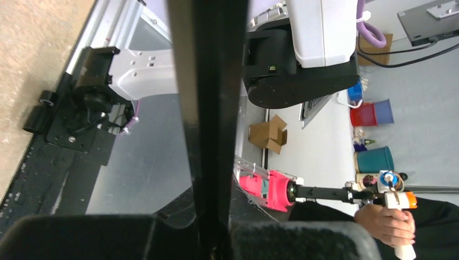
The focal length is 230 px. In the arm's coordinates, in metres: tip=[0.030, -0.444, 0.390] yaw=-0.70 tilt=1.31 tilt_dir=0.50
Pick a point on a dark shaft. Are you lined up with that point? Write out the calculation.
Dark shaft: at (208, 108)
Going straight down, the gripper lands at: (30, 185)
Error right in the image ≈ -0.083 m, after correcting for the viewing angle (in raw pixels, the point is right of the landing spot)
Error up in the image ≈ 0.001 m
Image right, in the arm's axes = (cos(yaw), sin(yaw)) = (cos(-0.70), sin(-0.70)) = (0.765, -0.644)
Image up, in the arm's axes = (-sin(yaw), cos(yaw)) = (0.644, 0.765)
Move = error right · image right + error up · image up = -0.083 · (0.765, -0.644) + 0.001 · (0.644, 0.765) = (-0.063, 0.054) m
Goal = tip + move = (0.030, -0.444) + (-0.063, 0.054) = (-0.033, -0.390) m
Distance to move = √((-0.063)² + 0.054²) = 0.083 m
Lined up (within 0.02 m)? 0.083 ≥ 0.02, so no
